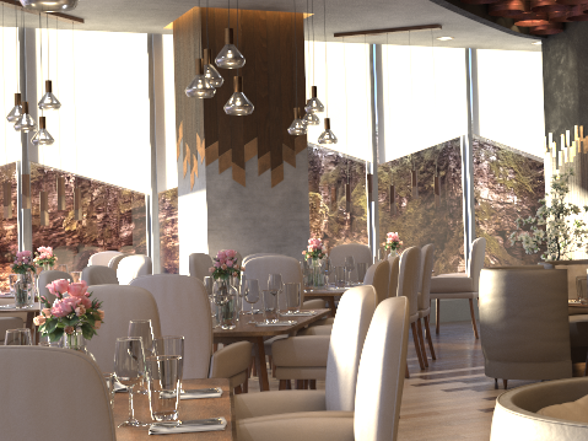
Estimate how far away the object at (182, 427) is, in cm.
300.3
